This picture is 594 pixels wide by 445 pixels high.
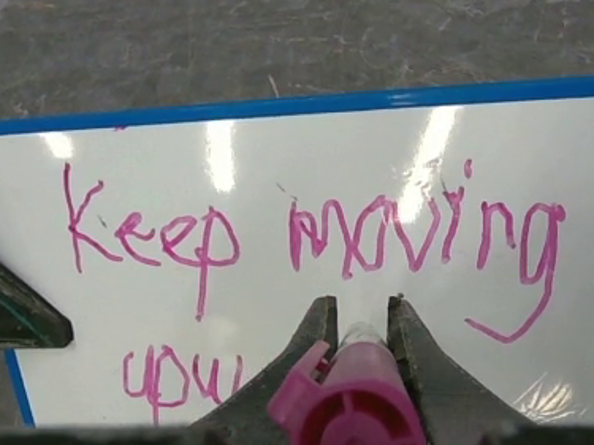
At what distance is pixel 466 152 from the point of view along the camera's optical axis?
0.651 ft

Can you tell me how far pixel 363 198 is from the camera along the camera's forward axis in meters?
0.217

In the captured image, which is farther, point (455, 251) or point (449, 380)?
point (455, 251)

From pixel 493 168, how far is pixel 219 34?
350 millimetres

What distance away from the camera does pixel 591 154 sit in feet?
0.599

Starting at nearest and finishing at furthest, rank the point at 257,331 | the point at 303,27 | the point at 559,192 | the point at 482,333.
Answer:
1. the point at 559,192
2. the point at 482,333
3. the point at 257,331
4. the point at 303,27

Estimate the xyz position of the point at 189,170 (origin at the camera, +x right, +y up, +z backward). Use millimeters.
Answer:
(-40, 20, -241)

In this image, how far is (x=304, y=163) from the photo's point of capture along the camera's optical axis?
0.729ft

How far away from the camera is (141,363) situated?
27.6 cm

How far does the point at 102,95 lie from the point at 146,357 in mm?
310

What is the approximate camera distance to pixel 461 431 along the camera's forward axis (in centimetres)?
7.2

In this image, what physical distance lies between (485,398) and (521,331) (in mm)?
130

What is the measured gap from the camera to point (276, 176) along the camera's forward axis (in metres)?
0.228

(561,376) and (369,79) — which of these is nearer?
(561,376)

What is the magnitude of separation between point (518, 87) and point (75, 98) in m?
0.433

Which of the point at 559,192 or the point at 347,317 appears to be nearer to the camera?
the point at 559,192

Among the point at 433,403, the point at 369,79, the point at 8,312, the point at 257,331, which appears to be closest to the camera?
the point at 433,403

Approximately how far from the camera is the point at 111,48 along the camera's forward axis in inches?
21.47

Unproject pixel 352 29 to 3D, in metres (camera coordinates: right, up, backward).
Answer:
(0.040, 0.137, -0.441)

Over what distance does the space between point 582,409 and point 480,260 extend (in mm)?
63

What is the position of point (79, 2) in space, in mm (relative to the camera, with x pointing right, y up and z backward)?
(-196, 201, -597)

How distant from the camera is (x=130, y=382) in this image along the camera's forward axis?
0.923ft
